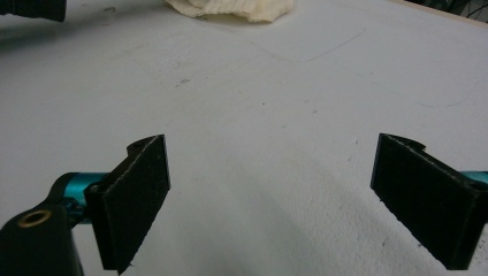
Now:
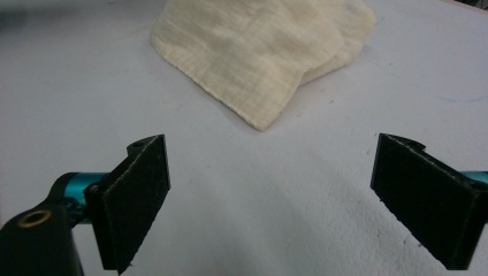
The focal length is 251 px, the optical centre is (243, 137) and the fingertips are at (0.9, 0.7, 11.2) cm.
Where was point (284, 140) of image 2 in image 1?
[270, 150]
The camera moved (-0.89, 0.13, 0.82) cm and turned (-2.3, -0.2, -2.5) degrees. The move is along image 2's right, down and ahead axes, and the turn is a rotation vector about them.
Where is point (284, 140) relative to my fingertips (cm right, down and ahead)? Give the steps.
Same point in image 1: (270, 150)
Lens distortion: small
Without the rotation = (270, 150) rotated by (2.3, 0.2, 2.5) degrees = (270, 141)
Parallax in x = 270 - 284 = -14 px
Pixels from centre = 270 - 243 = 27 px
Depth = (focal length × move right - pixels from centre × move ahead) / parallax = (251 × (-0.89) - 27 × 0.82) / (-14) = (-223.39 - 22.14) / (-14) = -245.53 / (-14) = 17.5 cm
Right of the camera = (x - centre x) × depth / focal length = (284 - 243) × 17.5 / 251 = 2.9 cm
Down from the camera = (y - centre y) × depth / focal length = (140 - 137) × 17.5 / 251 = 0.2 cm
From the fingertips = (right, down, depth) - fingertips = (2.9, 0.2, 17.5) - (0.9, 0.7, 11.2) = (2.0, -0.5, 6.3) cm
Between the fingers? no
